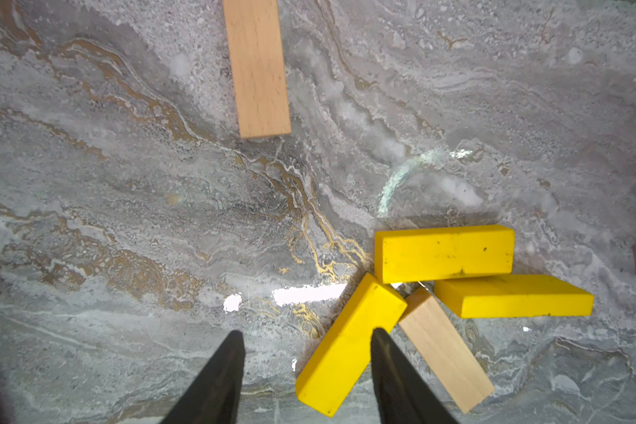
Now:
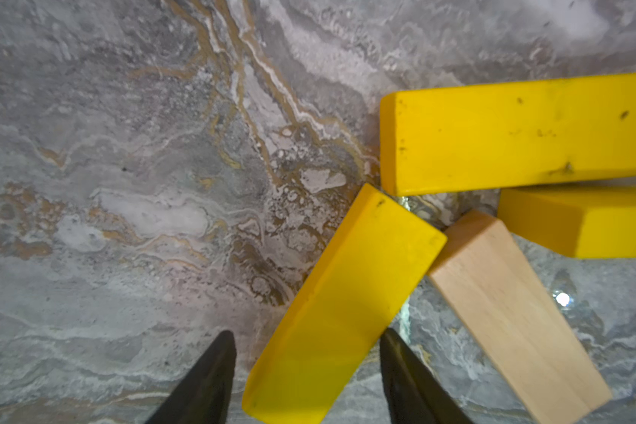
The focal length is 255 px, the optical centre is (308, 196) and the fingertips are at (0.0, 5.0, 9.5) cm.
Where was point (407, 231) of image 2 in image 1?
[387, 301]
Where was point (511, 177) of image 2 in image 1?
[436, 276]
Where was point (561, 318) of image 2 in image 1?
[466, 346]
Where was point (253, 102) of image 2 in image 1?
[311, 231]
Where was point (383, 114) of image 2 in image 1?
[376, 240]
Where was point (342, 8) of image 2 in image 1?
[357, 190]
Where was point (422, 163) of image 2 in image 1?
[394, 269]
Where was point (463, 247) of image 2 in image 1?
[415, 308]
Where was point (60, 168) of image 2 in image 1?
[206, 261]
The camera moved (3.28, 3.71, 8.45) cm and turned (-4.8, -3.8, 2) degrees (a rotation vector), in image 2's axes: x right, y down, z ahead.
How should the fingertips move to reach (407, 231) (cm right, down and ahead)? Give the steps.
Same point in image 1: (387, 301)
Lens distortion: small, but non-square pixels can throw off triangulation
Depth by eye ≈ 8.1 cm
Right of the camera = (x - centre x) · depth / focal length = (407 - 308) · 8.1 / 255 = 3.1 cm
Down from the camera = (y - centre y) · depth / focal length = (231 - 196) · 8.1 / 255 = 1.1 cm
Offset = (right, down, depth) - fingertips = (3.1, 1.1, 8.1) - (0.0, 5.0, 9.5) = (3.1, -3.9, -1.4) cm
Is that point where the fingertips would close? no
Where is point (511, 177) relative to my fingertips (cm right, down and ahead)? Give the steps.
Same point in image 1: (436, 276)
Lens distortion: small, but non-square pixels can throw off triangulation
Depth by eye ≈ 7.9 cm
Right of the camera = (x - centre x) · depth / focal length = (511 - 308) · 7.9 / 255 = 6.3 cm
Down from the camera = (y - centre y) · depth / focal length = (177 - 196) · 7.9 / 255 = -0.6 cm
Offset = (right, down, depth) - fingertips = (6.3, -0.6, 7.9) - (0.0, 5.0, 9.5) = (6.3, -5.6, -1.6) cm
Is that point where the fingertips would close? no
